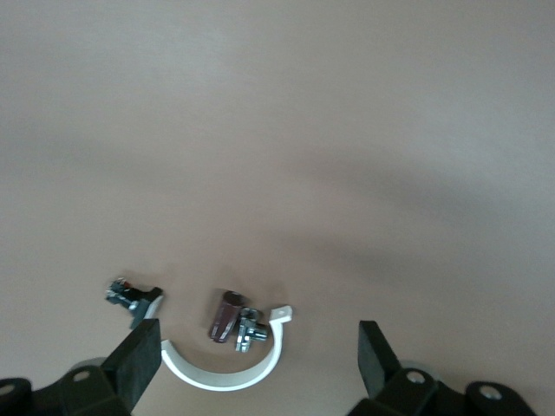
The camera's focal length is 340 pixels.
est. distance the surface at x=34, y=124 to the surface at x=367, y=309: 18.0 in
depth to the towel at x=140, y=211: not in the image
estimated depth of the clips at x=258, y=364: 18.2 in
